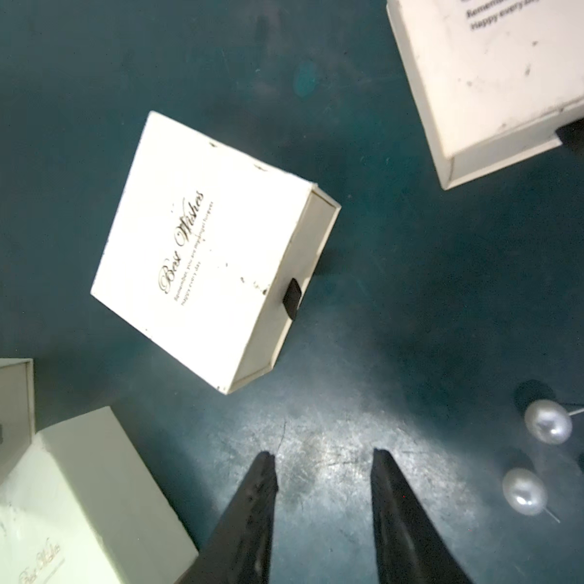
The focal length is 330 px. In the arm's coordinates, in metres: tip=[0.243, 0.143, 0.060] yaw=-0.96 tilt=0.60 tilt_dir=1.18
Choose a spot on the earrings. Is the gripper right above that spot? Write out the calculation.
Earrings: at (522, 491)
Spot straight below the gripper: (351, 415)
Error right in the image: about 0.064 m
Error up in the image: about -0.015 m
Image right, in the arm's axes = (cos(yaw), sin(yaw)) = (cos(-0.96), sin(-0.96)) = (0.574, -0.819)
Image up, in the arm's axes = (-sin(yaw), cos(yaw)) = (0.819, 0.574)
Move = error right * image right + error up * image up = 0.064 * (0.574, -0.819) + (-0.015) * (0.819, 0.574) = (0.024, -0.061) m
New position = tip + move = (0.243, 0.143) + (0.024, -0.061) = (0.267, 0.082) m
Length of the move = sqrt(0.024^2 + (-0.061)^2) = 0.066 m
Lined up (within 0.02 m)? 0.066 >= 0.02, so no
